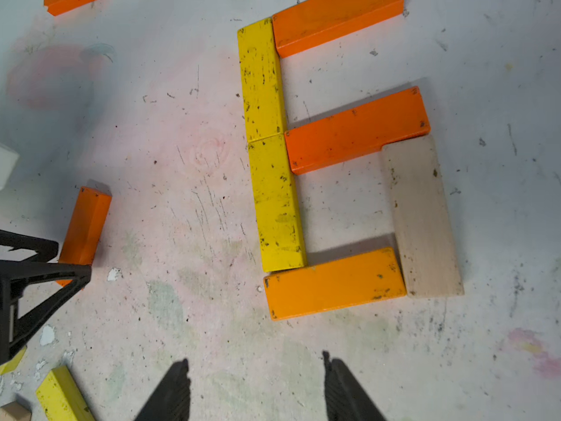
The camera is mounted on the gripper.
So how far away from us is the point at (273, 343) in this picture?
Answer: It's roughly 221 millimeters from the lens.
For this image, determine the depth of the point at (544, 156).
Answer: That's 190 millimeters.
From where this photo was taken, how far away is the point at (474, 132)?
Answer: About 200 millimeters.
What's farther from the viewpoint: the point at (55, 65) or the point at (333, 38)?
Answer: I'd go with the point at (55, 65).
